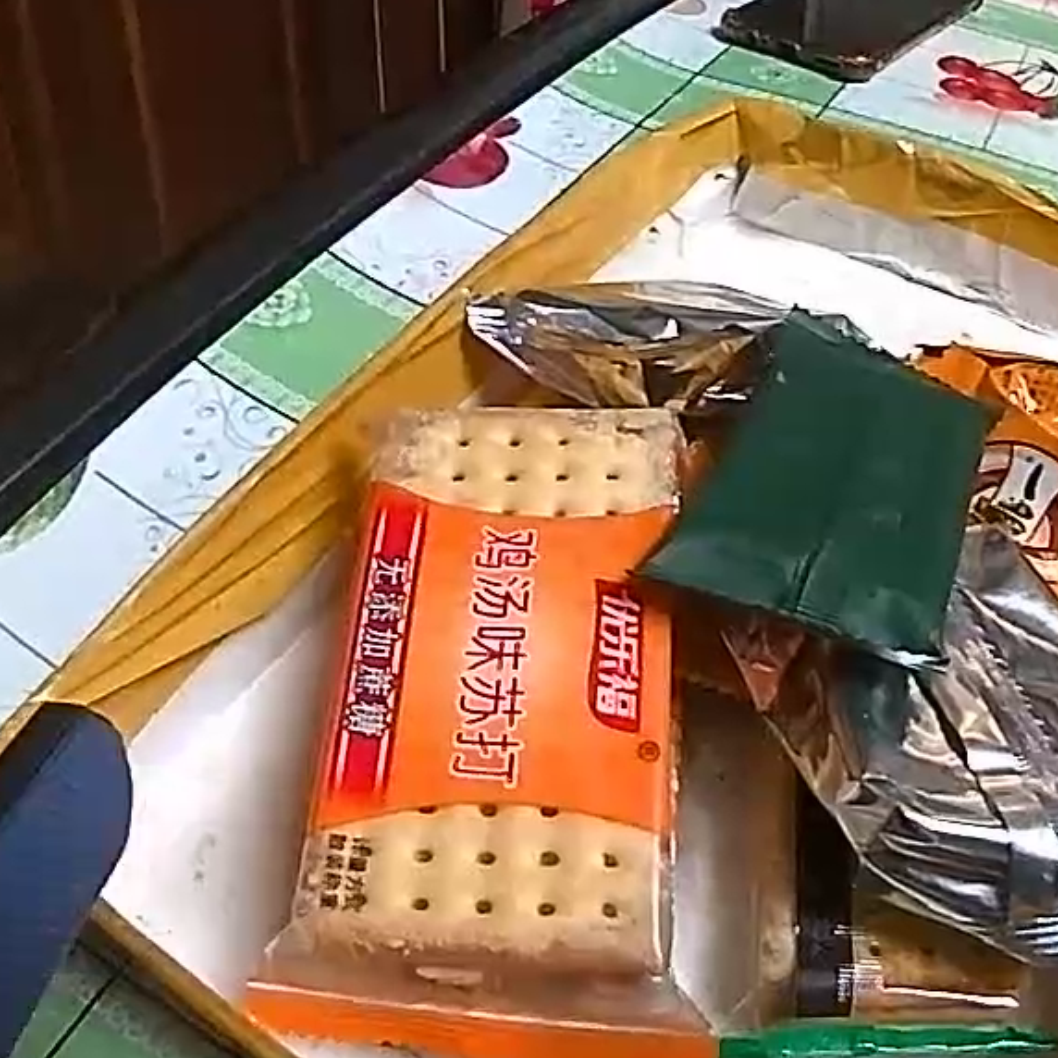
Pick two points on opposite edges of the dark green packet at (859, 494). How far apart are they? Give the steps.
Physical size ≈ 4.8 cm
Edge pixels: (718, 438), (962, 535)
Size in pixels = √((962 − 718)² + (535 − 438)²) = 263 px
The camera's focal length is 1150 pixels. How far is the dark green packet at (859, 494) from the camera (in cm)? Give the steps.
Depth = focal length × physical size / size in pixels = 1150 × 4.8 / 263 = 21.0 cm
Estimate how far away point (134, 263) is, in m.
1.199
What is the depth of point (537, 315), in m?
0.257
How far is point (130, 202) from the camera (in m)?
1.168
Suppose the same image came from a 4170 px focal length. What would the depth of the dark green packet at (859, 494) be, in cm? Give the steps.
Depth = focal length × physical size / size in pixels = 4170 × 4.8 / 263 = 76.1 cm
